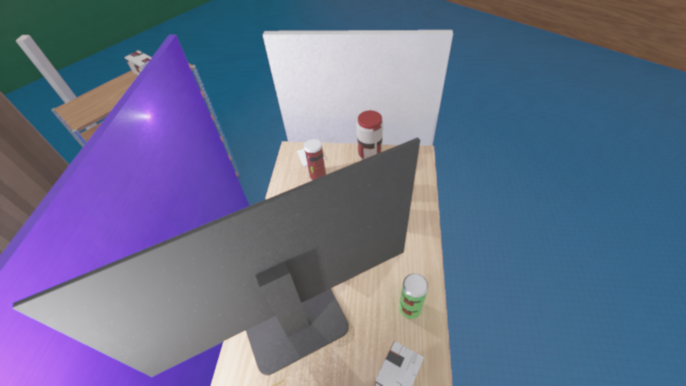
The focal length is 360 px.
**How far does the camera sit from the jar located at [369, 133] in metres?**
About 1.063 metres from the camera.

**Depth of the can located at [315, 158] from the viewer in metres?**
I'd say 1.045 metres.

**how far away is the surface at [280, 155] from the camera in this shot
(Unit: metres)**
Roughly 1.206 metres from the viewpoint.

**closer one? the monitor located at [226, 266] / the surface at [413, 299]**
That's the monitor located at [226, 266].

